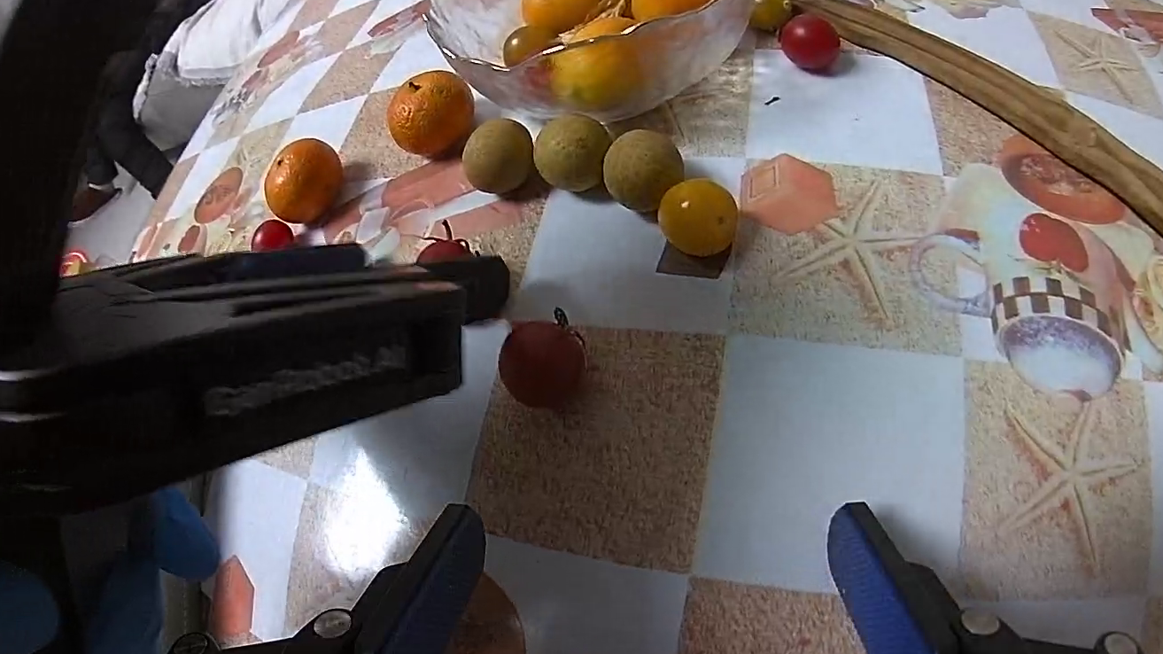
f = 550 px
### If a cursor that belongs on the red tomato located at (808,39) sat on the yellow-brown round fruit located at (498,159) instead, which way would it be off, right or left?
left

### If this picture were rotated 180 degrees, would the yellow-brown round fruit located at (498,159) end up to the right or left of the red tomato located at (808,39)?
right

### If the image is covered over from the top downward, is the red tomato located at (808,39) hidden before the yellow-brown round fruit located at (498,159)?
yes

